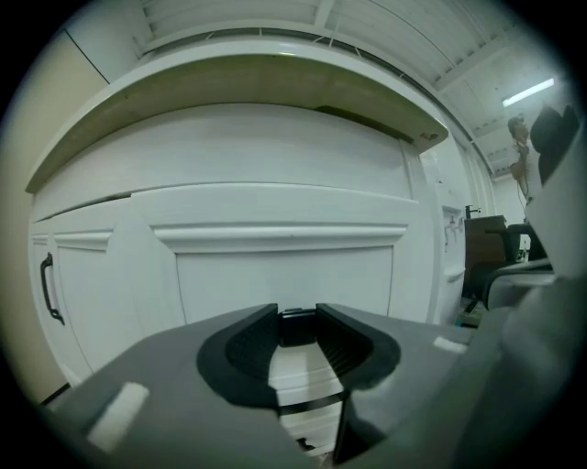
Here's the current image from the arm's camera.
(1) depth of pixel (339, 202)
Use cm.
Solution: 12.5 centimetres
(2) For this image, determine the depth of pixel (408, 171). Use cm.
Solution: 14.1 centimetres
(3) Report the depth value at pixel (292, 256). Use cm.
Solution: 12.1 centimetres
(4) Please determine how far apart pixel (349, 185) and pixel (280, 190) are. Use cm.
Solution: 6.6 centimetres
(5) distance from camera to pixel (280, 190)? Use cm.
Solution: 10.4 centimetres
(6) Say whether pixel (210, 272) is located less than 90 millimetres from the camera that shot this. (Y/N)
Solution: N
